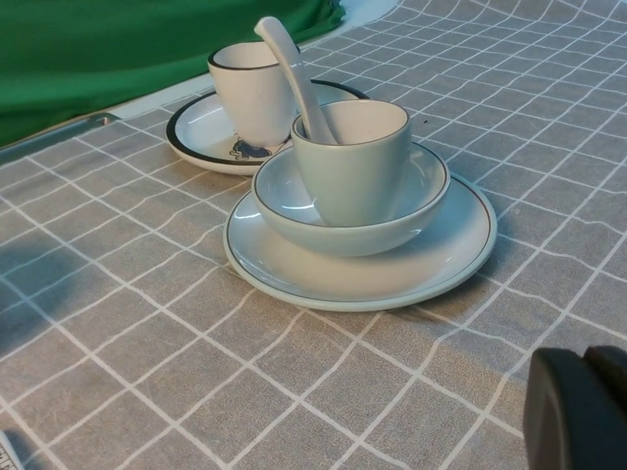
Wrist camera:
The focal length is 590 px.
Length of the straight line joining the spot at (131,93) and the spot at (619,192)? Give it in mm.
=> They're about 503 mm apart.
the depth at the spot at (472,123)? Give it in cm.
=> It's 55.6 cm away.
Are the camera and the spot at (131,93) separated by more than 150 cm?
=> no
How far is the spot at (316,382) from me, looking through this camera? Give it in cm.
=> 30.9 cm, roughly.
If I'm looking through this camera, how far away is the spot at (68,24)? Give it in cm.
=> The depth is 60.4 cm.
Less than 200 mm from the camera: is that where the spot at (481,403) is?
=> no
